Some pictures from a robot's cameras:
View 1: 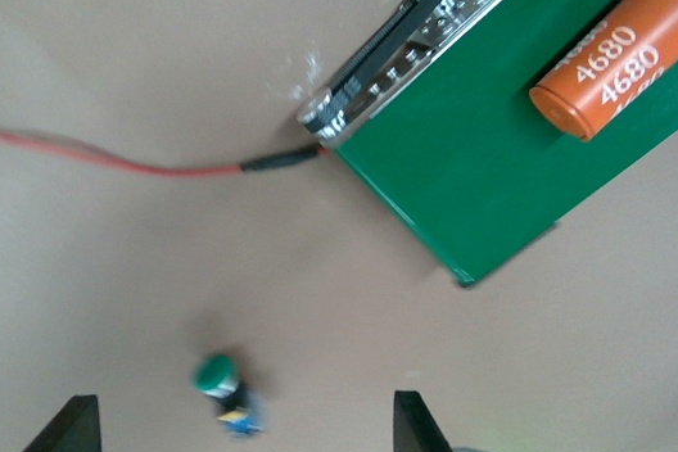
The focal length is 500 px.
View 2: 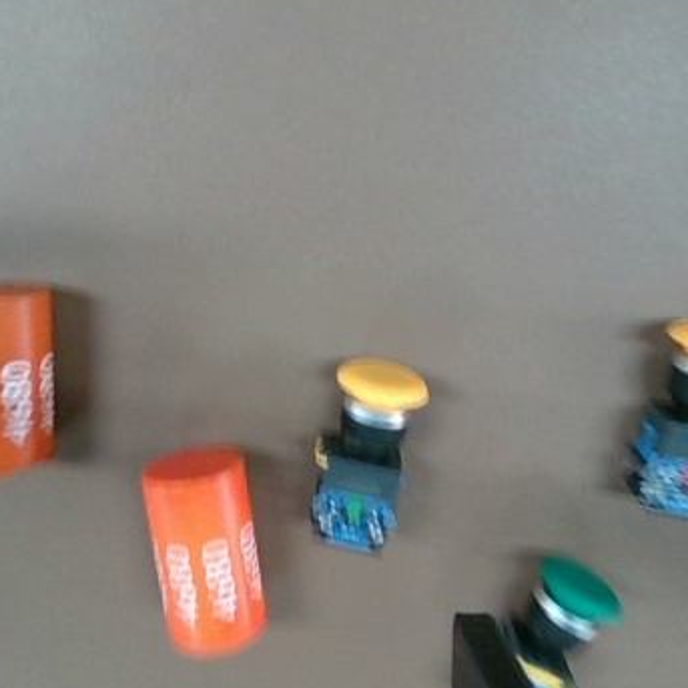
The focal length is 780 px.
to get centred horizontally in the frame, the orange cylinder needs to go right.
